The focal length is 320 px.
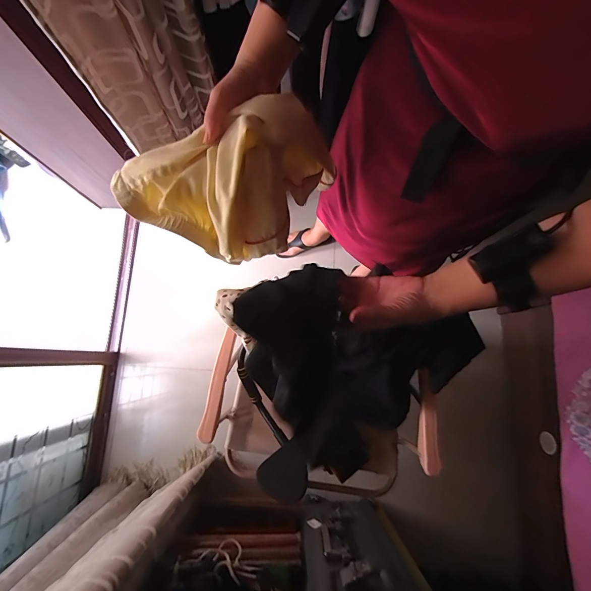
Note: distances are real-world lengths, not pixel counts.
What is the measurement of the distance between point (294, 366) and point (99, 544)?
2.138ft

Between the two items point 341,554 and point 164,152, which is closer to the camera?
point 164,152

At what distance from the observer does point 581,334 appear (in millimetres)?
863

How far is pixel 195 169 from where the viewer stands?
397 mm

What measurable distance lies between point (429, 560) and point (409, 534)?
8.6 cm

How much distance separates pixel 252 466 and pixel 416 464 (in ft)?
2.47

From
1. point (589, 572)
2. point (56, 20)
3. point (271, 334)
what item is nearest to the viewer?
point (271, 334)

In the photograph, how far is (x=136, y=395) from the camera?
5.007 ft

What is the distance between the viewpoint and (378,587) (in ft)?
2.25

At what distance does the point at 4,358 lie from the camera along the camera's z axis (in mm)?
783

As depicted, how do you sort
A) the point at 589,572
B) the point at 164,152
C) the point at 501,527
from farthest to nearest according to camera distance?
the point at 501,527
the point at 589,572
the point at 164,152

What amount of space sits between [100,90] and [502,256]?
797 millimetres

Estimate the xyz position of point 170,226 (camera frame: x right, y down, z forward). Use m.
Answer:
(-0.166, -0.092, 0.430)

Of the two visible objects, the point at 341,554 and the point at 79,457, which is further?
the point at 79,457

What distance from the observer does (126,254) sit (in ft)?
4.42

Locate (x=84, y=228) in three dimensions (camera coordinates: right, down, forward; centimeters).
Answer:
(-115.3, -36.9, 176.5)

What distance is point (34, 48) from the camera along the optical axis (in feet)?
2.15

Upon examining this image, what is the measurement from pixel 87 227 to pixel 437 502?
208.9 centimetres

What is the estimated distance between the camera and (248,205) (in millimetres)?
450

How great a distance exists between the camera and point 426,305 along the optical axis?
40.5 cm

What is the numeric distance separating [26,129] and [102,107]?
0.64m

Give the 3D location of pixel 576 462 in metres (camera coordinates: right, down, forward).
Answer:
(0.735, 0.436, 0.844)
